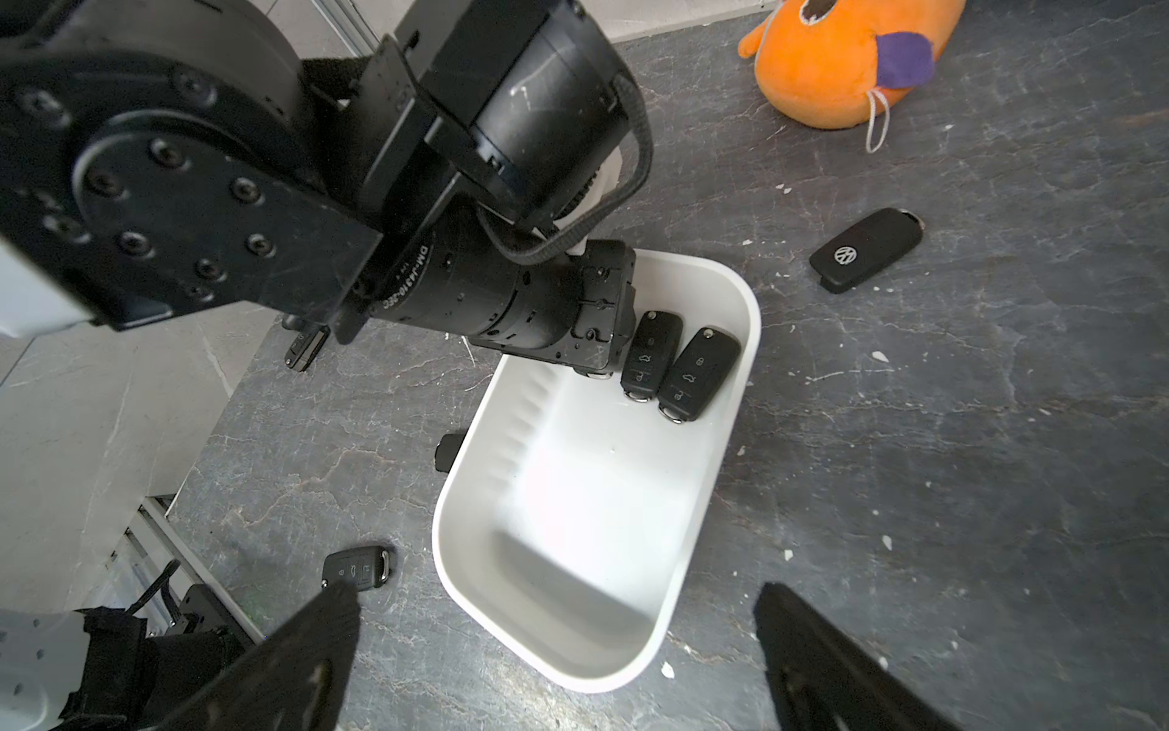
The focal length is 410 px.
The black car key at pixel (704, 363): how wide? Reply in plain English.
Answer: In reality, the black car key at pixel (704, 363) is 1.3 inches wide.
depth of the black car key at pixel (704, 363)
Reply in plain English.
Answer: The black car key at pixel (704, 363) sits 11.3 inches from the camera.
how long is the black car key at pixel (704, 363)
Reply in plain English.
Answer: The maximum extent of the black car key at pixel (704, 363) is roughly 2.7 inches.
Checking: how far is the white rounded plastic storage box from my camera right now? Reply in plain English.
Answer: The depth of the white rounded plastic storage box is 12.2 inches.
